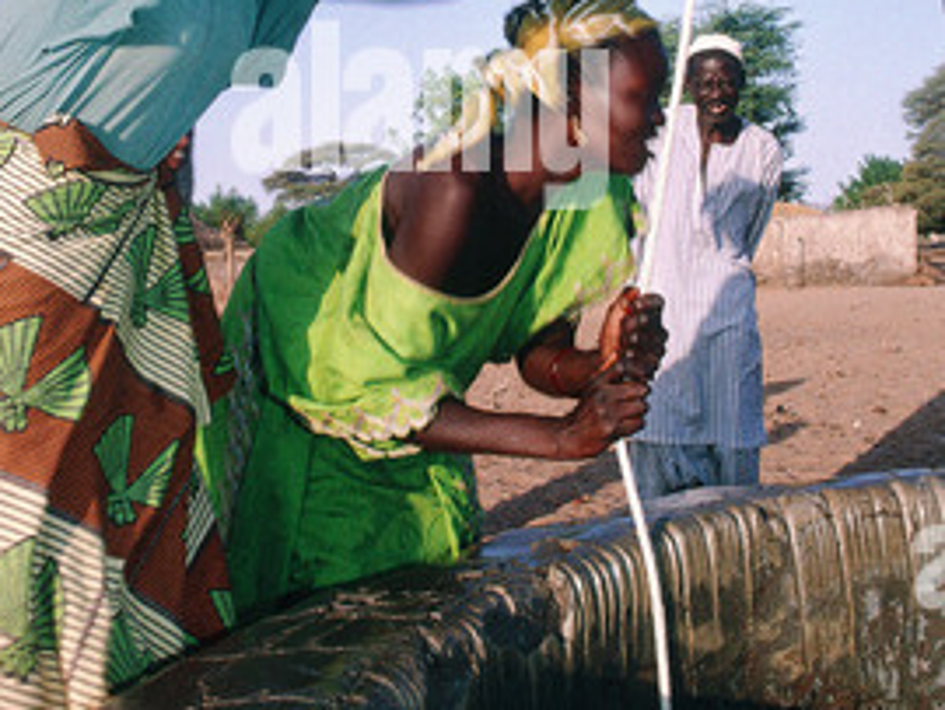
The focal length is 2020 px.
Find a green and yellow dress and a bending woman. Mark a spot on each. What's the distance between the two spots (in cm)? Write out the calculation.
Green and yellow dress: pixel (376, 386), depth ≈ 258.9 cm
Bending woman: pixel (442, 313), depth ≈ 258.0 cm
Gap across the image ≈ 12.8 cm
Depth gap = 258.9 - 258.0 = 0.9 cm
Straight-line distance = √(gap across the image² + depth gap²) = √(12.8² + 0.9²) = 12.8 cm
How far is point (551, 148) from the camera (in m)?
2.636
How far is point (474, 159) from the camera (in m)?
2.616
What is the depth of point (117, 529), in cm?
226.2
